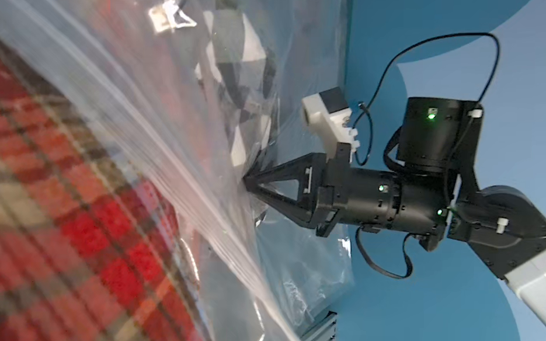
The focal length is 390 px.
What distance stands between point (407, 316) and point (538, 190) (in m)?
0.291

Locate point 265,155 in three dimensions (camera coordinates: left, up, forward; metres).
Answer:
(0.012, 0.014, 0.457)

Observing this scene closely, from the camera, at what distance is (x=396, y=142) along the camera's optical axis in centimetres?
42.9

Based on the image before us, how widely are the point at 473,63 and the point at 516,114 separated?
0.099m

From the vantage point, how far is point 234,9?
384 mm

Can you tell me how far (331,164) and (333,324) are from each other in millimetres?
496

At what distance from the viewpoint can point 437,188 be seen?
15.62 inches

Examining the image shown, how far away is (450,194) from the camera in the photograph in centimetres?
39.3

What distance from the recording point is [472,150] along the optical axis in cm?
37.8

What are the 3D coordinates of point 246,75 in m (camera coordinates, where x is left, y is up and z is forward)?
(0.030, 0.090, 0.408)

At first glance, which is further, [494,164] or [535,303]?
[494,164]

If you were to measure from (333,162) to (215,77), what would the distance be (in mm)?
133

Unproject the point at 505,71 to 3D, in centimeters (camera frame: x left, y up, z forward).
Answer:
(-36.1, 14.2, 67.4)

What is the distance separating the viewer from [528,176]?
2.197ft

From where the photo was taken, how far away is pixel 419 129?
387mm

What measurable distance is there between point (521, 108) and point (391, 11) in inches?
10.09

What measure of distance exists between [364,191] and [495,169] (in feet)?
1.306

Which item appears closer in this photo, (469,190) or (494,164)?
(469,190)

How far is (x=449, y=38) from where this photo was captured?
0.701 meters

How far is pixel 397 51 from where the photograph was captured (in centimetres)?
73.4
